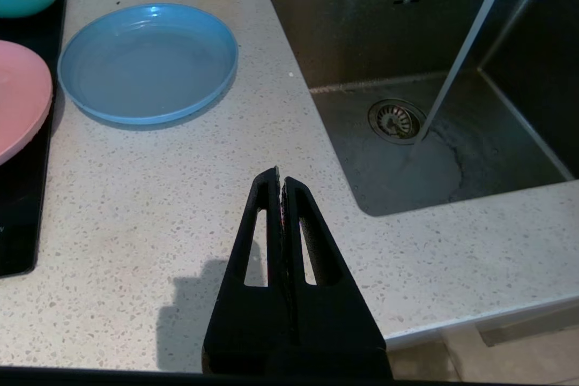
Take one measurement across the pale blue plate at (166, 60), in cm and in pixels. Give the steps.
Physical size ≈ 19.2 cm
Endpoints: (59, 79), (237, 49)
Size in pixels = √((237 - 59)² + (79 - 49)²) = 181 px
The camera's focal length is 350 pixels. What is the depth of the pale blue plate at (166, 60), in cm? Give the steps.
Distance = focal length · physical size / size in pixels = 350 · 19.2 / 181 = 37.1 cm
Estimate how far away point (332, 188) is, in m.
0.324
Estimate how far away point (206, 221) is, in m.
0.301
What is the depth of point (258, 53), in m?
0.427
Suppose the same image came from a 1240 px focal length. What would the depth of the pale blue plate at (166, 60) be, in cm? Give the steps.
Distance = focal length · physical size / size in pixels = 1240 · 19.2 / 181 = 131.5 cm
